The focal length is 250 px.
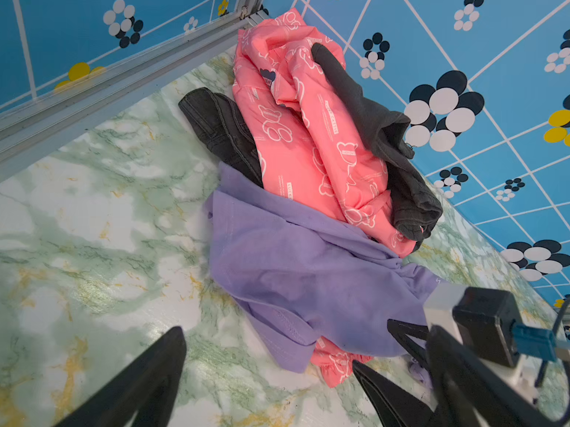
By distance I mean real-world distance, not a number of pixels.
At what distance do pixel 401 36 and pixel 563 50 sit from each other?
26.9cm

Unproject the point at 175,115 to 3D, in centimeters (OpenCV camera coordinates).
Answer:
(-14.7, -12.6, 33.9)

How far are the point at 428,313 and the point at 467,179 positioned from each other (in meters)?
0.591

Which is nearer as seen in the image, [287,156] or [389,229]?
[287,156]

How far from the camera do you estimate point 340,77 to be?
0.311 meters

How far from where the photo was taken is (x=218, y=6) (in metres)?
0.474

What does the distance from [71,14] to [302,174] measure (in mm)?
305

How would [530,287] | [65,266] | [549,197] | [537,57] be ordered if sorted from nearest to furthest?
[65,266]
[537,57]
[549,197]
[530,287]

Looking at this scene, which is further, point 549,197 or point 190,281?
point 549,197

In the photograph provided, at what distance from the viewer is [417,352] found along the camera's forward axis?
0.248 m

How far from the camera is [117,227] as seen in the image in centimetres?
26.8

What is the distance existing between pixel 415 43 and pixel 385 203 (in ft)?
1.134

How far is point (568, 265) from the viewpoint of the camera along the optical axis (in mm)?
624

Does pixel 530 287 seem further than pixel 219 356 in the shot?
Yes

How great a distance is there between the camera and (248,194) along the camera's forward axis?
293 millimetres

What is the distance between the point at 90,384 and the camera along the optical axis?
225 mm

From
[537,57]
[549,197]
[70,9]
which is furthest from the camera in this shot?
[549,197]

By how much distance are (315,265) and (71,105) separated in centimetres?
34.7

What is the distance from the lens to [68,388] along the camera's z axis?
219 mm

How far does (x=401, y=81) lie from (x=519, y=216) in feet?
1.503

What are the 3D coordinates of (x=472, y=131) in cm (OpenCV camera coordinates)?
(42.6, -17.3, 52.1)

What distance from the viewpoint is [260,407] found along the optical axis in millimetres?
276

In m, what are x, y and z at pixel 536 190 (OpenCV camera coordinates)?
(0.595, -0.051, 0.538)
